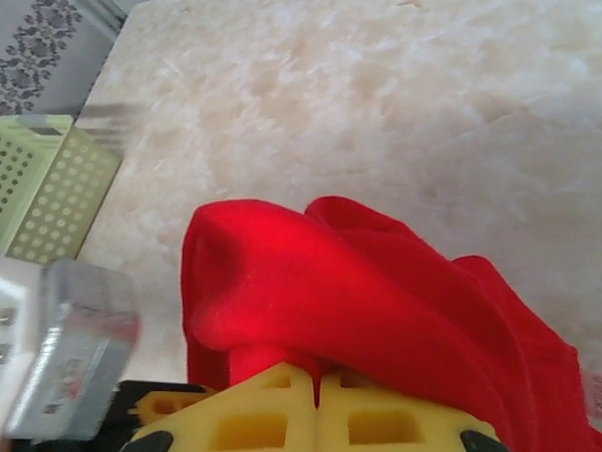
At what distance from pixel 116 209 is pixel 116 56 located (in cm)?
30.1

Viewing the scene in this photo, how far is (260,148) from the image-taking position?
0.472 metres

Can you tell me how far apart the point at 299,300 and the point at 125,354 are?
0.078 metres

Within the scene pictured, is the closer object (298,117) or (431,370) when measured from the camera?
(431,370)

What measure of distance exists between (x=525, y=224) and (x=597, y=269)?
5.3cm

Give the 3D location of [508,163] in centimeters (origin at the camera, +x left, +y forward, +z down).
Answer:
(-15.8, 33.7, -4.7)

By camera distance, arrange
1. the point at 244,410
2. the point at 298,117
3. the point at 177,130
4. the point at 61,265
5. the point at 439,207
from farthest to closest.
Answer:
1. the point at 177,130
2. the point at 298,117
3. the point at 439,207
4. the point at 61,265
5. the point at 244,410

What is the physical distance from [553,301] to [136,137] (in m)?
0.514

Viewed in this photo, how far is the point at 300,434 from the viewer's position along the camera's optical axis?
0.064 metres

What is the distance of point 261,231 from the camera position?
3.60 inches

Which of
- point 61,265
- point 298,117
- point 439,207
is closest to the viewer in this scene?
point 61,265

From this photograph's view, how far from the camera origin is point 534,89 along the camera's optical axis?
0.349 meters

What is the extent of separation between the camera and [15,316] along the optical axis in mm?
132

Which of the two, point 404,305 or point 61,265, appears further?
point 61,265

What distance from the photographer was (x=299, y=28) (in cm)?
51.9

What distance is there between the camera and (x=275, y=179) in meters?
0.446

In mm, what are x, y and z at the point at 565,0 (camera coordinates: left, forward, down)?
(-223, 365, -189)

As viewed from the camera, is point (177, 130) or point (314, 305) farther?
point (177, 130)

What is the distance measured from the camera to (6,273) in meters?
0.139

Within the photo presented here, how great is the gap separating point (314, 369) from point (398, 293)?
0.069 feet

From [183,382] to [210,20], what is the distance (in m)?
0.475

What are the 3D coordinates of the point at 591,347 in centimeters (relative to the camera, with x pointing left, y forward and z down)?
(-17.6, 26.9, 7.4)

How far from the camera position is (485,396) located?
73mm
